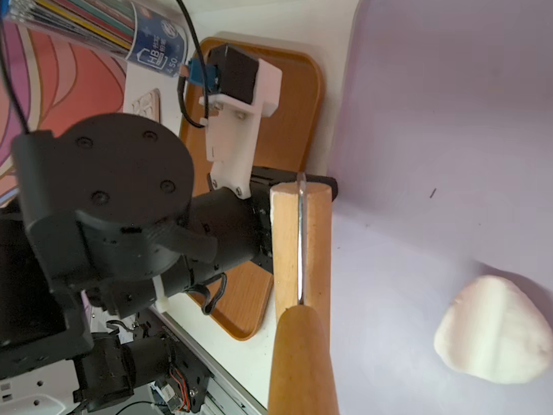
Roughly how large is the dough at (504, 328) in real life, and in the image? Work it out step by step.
Real size ~ 6.9 cm
Endpoints: (462, 371), (531, 302)
Size in the image = sqrt((531 - 462)**2 + (371 - 302)**2) = 98 px
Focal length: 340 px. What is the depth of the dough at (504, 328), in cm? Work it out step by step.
Distance = focal length * real size / size in the image = 340 * 6.9 / 98 = 23.9 cm
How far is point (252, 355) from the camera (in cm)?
41.7
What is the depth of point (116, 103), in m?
0.623
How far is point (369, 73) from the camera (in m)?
0.305
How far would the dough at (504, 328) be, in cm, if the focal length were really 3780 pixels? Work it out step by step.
Distance = focal length * real size / size in the image = 3780 * 6.9 / 98 = 266.1 cm
